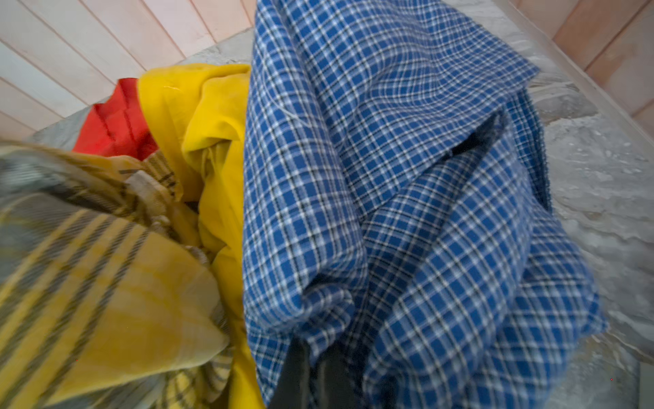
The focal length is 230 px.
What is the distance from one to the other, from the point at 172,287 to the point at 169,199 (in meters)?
0.113

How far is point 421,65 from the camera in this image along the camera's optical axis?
0.109m

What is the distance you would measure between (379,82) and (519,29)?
0.277m

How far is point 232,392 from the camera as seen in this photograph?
140 millimetres

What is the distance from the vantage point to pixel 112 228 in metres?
0.106

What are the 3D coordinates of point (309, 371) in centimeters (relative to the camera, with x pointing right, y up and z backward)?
(0.0, -4.6, -6.6)

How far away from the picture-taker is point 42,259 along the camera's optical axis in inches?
3.22

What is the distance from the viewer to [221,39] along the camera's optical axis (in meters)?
0.408

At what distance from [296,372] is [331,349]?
0.016 m

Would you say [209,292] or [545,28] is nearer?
[209,292]

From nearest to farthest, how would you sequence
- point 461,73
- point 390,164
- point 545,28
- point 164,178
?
point 390,164 → point 461,73 → point 164,178 → point 545,28

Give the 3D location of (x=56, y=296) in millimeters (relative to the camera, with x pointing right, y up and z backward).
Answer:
(-89, -32, -80)

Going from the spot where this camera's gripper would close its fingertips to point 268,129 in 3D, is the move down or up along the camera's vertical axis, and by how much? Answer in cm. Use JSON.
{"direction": "up", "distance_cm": 7.4}

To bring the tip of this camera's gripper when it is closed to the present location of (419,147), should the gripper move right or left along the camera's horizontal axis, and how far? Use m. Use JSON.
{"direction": "right", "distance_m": 0.046}

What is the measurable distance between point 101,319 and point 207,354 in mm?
53

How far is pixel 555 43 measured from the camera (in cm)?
29.0

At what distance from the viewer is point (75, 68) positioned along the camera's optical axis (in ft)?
1.302

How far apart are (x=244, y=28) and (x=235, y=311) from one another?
1.423 feet

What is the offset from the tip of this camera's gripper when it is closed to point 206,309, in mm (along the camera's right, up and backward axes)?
(-59, -8, -37)

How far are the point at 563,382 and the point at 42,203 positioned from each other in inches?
11.96

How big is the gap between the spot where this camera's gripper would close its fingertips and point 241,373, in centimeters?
8.0

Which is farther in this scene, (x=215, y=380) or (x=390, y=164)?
(x=215, y=380)

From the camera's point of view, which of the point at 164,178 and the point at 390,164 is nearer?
the point at 390,164

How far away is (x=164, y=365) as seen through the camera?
98 millimetres

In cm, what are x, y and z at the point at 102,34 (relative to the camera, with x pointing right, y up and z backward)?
(-33.5, 24.9, -36.7)

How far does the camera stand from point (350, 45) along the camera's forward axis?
0.094 metres

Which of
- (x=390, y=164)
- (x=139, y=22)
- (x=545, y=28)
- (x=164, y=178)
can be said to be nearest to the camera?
(x=390, y=164)
